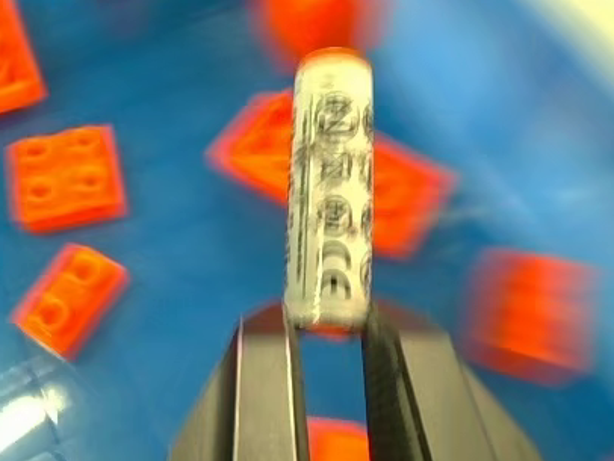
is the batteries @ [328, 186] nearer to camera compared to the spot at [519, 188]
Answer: yes
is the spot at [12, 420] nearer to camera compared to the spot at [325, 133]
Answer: no
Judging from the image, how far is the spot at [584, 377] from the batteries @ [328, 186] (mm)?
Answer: Close to 106 millimetres.
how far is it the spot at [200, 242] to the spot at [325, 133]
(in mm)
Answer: Somewhere around 86 millimetres.
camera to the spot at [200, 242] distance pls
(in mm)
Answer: 185 millimetres from the camera.
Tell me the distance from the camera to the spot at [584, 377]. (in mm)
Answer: Depth: 169 millimetres.
